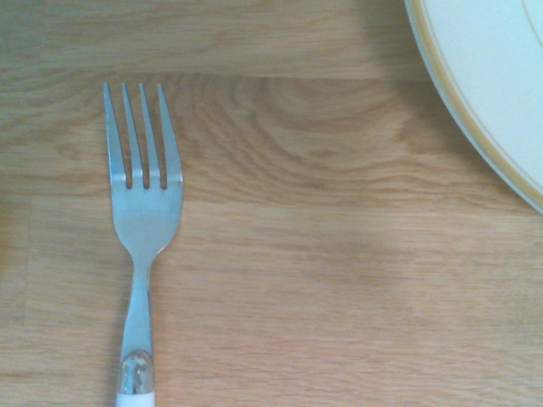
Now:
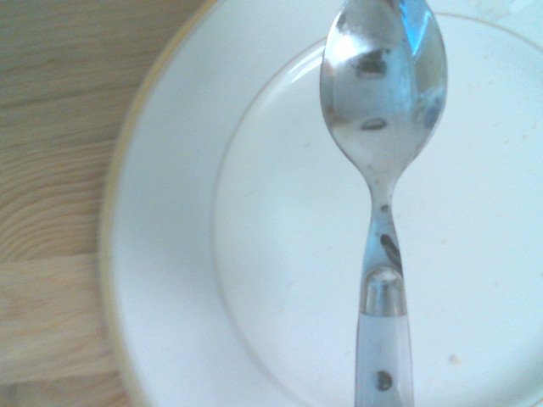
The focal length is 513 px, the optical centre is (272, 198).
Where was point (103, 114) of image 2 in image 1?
out of view
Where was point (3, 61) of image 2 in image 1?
out of view
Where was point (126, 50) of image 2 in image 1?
out of view
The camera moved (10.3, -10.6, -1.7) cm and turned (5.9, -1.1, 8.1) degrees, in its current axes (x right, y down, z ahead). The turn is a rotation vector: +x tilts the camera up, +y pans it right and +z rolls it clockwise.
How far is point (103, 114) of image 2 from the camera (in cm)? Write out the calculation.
Same point in image 1: out of view, so can't triangulate
Depth ≈ 22.8 cm
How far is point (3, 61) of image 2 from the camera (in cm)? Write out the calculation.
Same point in image 1: out of view, so can't triangulate
Depth ≈ 23.2 cm
